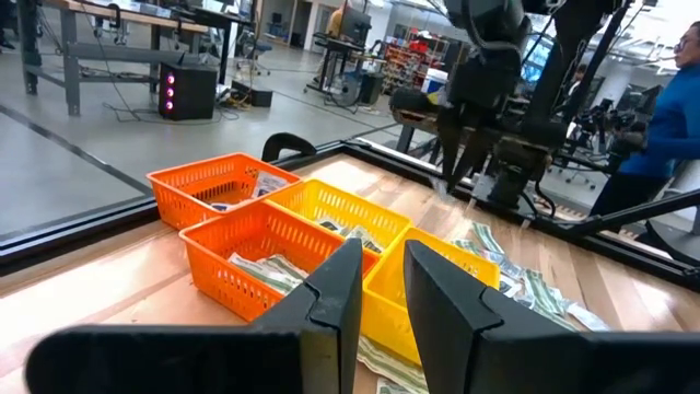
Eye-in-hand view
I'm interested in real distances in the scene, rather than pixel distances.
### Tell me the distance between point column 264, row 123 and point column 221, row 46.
85 cm

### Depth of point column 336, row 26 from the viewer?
389 cm

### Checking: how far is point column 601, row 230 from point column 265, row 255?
58 cm

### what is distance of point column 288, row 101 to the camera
405 cm

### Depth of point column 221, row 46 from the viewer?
333 cm

